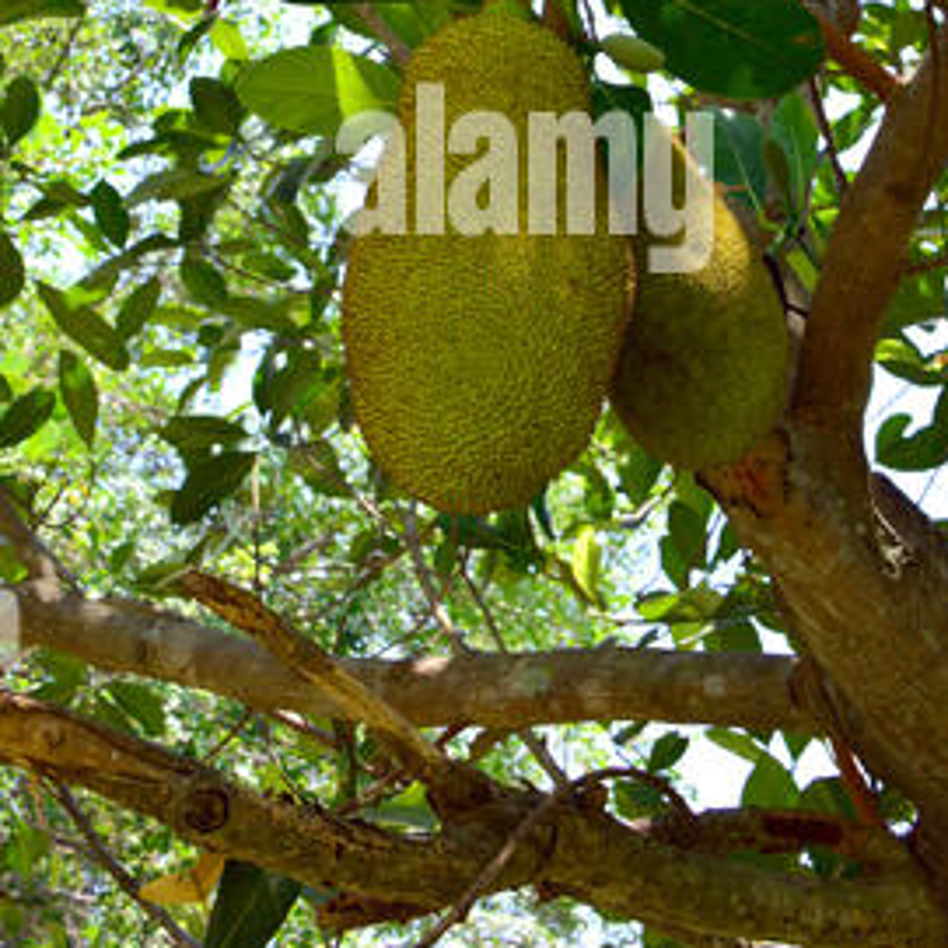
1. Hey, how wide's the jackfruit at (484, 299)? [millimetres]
The jackfruit at (484, 299): about 196 mm.
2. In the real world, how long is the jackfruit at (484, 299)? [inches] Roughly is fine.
It's about 14 in long.
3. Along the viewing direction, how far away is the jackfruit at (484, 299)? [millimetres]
Around 1722 mm.
